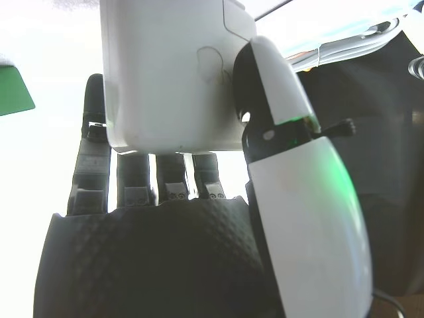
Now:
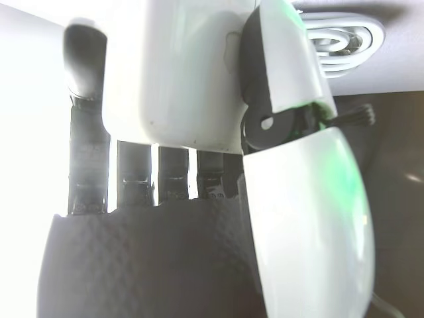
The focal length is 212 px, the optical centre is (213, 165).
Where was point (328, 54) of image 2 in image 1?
[362, 39]
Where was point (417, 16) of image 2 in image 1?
out of view
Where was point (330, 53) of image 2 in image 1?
[363, 37]
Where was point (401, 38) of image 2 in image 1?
out of view
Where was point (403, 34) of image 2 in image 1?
out of view
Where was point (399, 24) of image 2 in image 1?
out of view
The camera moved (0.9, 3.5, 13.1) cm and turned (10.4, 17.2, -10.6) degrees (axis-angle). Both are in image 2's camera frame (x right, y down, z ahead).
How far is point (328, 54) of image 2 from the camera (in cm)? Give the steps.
Same point in image 1: (362, 39)
Lens distortion: too large to triangulate
Depth by eye: about 21.8 cm
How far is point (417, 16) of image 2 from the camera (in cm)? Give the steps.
Same point in image 1: out of view, so can't triangulate
Depth by eye: about 19.8 cm
